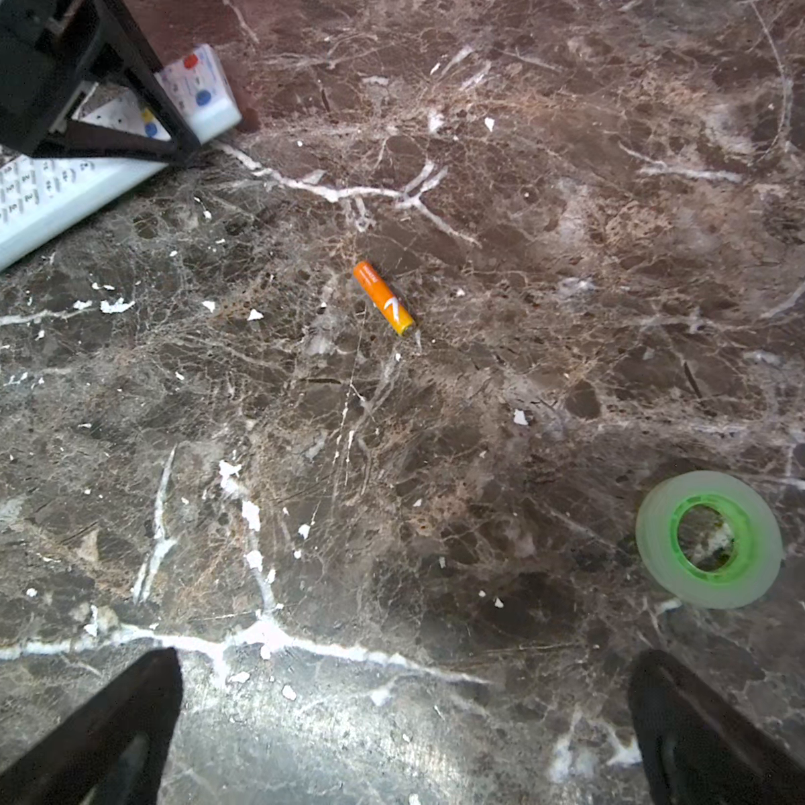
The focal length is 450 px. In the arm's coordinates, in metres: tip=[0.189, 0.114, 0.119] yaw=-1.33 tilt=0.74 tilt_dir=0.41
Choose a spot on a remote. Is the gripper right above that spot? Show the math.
Remote: at (29, 199)
Where the gripper would land: (437, 605)
Offset right in the picture: about -0.222 m
Offset up in the picture: about 0.202 m
Picture right, in the arm's axes = (cos(yaw), sin(yaw)) = (cos(-1.33), sin(-1.33)) = (0.238, -0.971)
Picture up, in the arm's axes = (-sin(yaw), cos(yaw)) = (0.971, 0.238)
Move = offset right * picture right + offset up * picture up = -0.222 * (0.238, -0.971) + 0.202 * (0.971, 0.238) = (0.143, 0.264) m
Target = tip + move = (0.189, 0.114) + (0.143, 0.264) = (0.332, 0.378) m
Distance to move = sqrt(0.143^2 + 0.264^2) = 0.300 m
Lined up (within 0.02 m)? 0.300 >= 0.02, so no
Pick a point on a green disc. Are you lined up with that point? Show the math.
Green disc: at (723, 588)
Where the gripper would land: (437, 605)
Offset right in the picture: about 0.116 m
Offset up in the picture: about 0.008 m
Picture right, in the arm's axes = (cos(yaw), sin(yaw)) = (cos(-1.33), sin(-1.33)) = (0.238, -0.971)
Picture up, in the arm's axes = (-sin(yaw), cos(yaw)) = (0.971, 0.238)
Move = offset right * picture right + offset up * picture up = 0.116 * (0.238, -0.971) + 0.008 * (0.971, 0.238) = (0.035, -0.111) m
Target = tip + move = (0.189, 0.114) + (0.035, -0.111) = (0.224, 0.003) m
Distance to move = sqrt(0.035^2 + (-0.111)^2) = 0.116 m
Lined up (within 0.02 m)? 0.116 >= 0.02, so no
